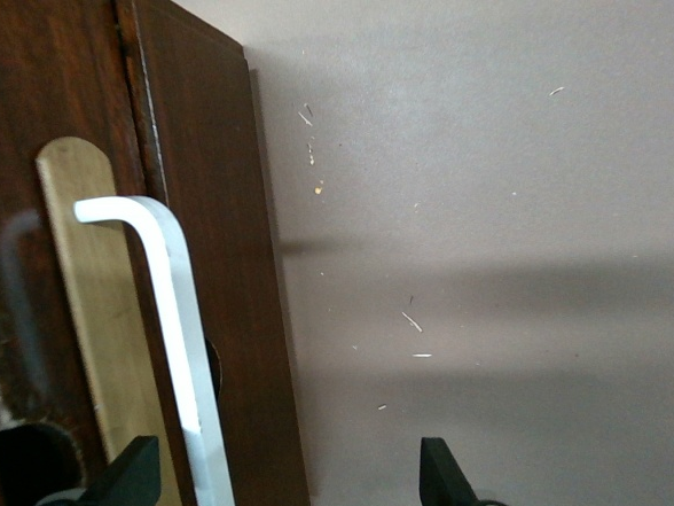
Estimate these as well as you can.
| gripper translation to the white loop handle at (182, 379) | Left by 3 cm, then up by 3 cm, then back by 2 cm |
